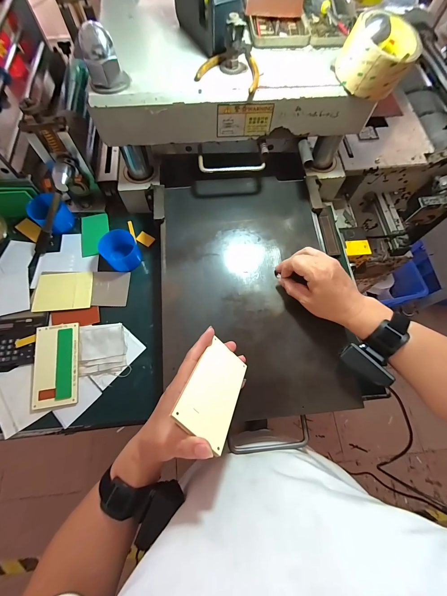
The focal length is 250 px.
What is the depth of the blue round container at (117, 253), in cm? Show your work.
Endpoints: (105, 233), (136, 268)
Physical span ≈ 8.7 cm
Span in pixels = sqrt((136 - 105)^2 + (268 - 233)^2) = 47 px
Depth = focal length * physical span / span in pixels = 250 * 8.7 / 47 = 46.3 cm
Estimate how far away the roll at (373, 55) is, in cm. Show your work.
Endpoints: (403, 19), (345, 90)
Physical span ≈ 12.8 cm
Span in pixels = sqrt((403 - 345)^2 + (90 - 19)^2) = 92 px
Depth = focal length * physical span / span in pixels = 250 * 12.8 / 92 = 34.8 cm
